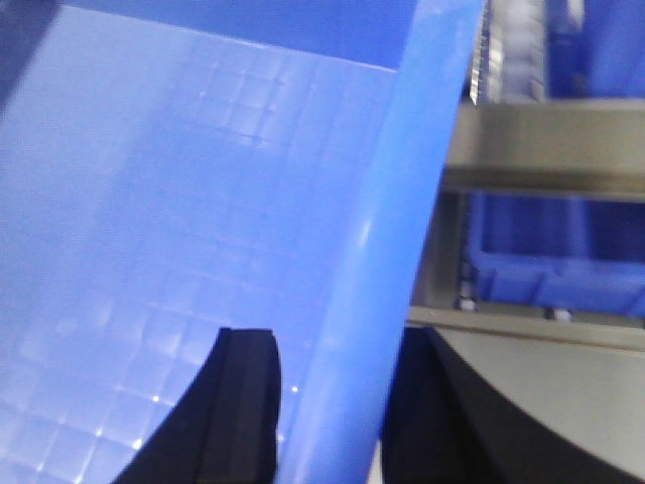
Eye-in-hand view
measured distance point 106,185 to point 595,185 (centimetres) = 32.1
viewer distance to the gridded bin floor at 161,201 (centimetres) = 27.7
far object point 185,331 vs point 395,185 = point 185,331
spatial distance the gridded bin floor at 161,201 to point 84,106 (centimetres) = 9.3
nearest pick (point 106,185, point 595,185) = point 106,185
